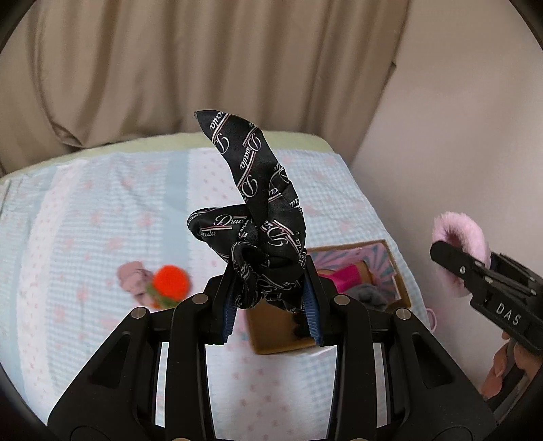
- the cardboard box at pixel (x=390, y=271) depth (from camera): 35.6 centimetres
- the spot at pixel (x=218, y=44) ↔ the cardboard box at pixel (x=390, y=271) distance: 71.4 centimetres
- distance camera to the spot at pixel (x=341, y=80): 56.5 centimetres
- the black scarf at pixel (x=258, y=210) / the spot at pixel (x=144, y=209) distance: 51.4 centimetres
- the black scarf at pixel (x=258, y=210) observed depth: 9.8 centimetres
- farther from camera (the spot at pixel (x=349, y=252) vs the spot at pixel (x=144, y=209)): the spot at pixel (x=144, y=209)
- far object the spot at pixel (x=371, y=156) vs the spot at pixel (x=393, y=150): the spot at pixel (x=371, y=156)
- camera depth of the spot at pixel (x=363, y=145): 76.6 centimetres
